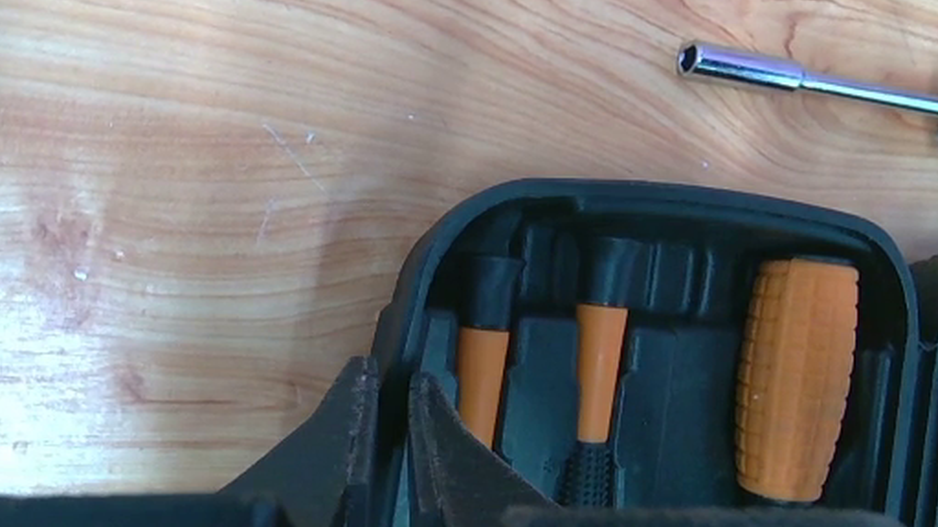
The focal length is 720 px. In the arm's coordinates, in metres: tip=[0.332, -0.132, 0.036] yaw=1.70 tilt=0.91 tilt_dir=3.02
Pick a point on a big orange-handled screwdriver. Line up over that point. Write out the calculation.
Big orange-handled screwdriver: at (799, 381)
Spot straight below the gripper: (361, 369)
Offset right in the picture ≈ 0.103 m
Offset up in the picture ≈ 0.001 m
Picture right, in the arm's axes = (cos(yaw), sin(yaw)) = (cos(1.70), sin(1.70)) = (-0.129, 0.992)
Picture up, in the arm's axes = (-sin(yaw), cos(yaw)) = (-0.992, -0.129)
Move = offset right · picture right + offset up · picture up = 0.103 · (-0.129, 0.992) + 0.001 · (-0.992, -0.129) = (-0.014, 0.102) m
Goal = tip + move = (0.332, -0.132) + (-0.014, 0.102) = (0.318, -0.030) m
Length of the move = √((-0.014)² + 0.102²) = 0.103 m
Already lined up (within 0.02 m)? 0.103 ≥ 0.02, so no
